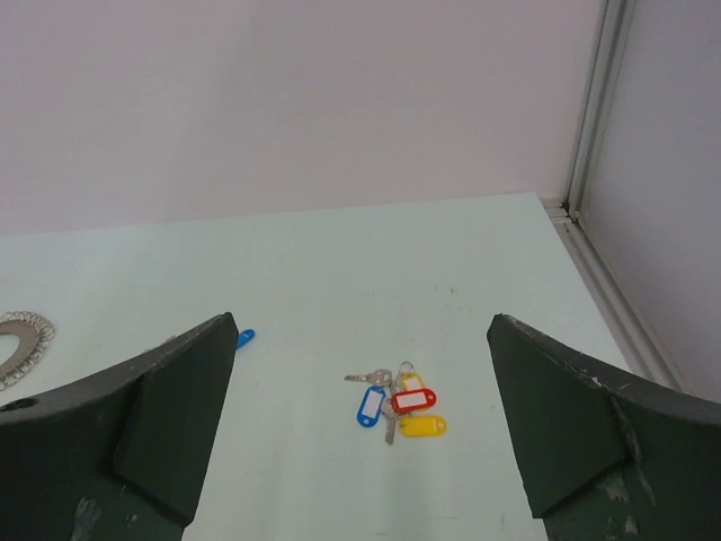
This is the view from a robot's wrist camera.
**Question:** In the frame, are the jaws right or left of the yellow-tagged key at (414, 425)?
**Answer:** Left.

**Question:** how far and which way, in camera directions (left/right, up/down, forward/back), is the blue-tagged key at (368, 411) from the yellow-tagged key at (414, 425)?
**Answer:** 4.5 cm to the left; 0.9 cm up; 1.7 cm forward.

